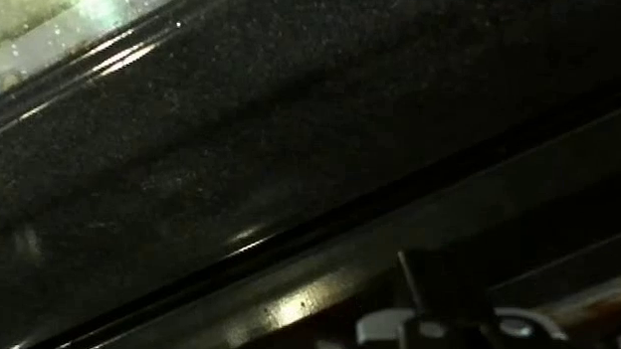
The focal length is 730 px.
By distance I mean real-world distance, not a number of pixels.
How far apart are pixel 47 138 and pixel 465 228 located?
0.27 meters

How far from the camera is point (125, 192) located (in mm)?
343

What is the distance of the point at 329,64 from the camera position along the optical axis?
304 mm

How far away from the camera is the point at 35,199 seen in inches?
12.84

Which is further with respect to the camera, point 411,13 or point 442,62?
point 442,62

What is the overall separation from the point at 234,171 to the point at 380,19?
0.360ft

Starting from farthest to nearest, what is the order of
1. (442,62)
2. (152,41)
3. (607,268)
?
(607,268)
(442,62)
(152,41)

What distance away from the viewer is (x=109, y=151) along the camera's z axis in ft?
1.02

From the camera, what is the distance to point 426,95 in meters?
0.35

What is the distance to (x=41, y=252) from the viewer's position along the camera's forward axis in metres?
0.37

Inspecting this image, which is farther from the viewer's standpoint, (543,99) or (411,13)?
(543,99)

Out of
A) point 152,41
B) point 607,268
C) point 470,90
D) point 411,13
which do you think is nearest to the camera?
point 152,41

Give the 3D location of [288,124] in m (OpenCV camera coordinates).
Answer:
(-0.010, -0.023, 0.335)

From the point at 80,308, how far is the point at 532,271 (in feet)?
0.93

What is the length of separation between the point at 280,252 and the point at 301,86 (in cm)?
18.3

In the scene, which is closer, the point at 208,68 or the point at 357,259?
the point at 208,68

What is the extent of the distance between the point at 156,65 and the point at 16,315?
0.22 meters

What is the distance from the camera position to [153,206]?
36.1 centimetres

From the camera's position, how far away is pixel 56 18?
0.894 feet

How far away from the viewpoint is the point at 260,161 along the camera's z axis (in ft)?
1.17

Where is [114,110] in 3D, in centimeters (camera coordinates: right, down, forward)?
(-7.7, -2.5, 28.9)

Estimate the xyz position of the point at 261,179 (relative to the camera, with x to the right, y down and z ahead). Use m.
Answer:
(-0.025, 0.003, 0.370)

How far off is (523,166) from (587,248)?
6.8 cm
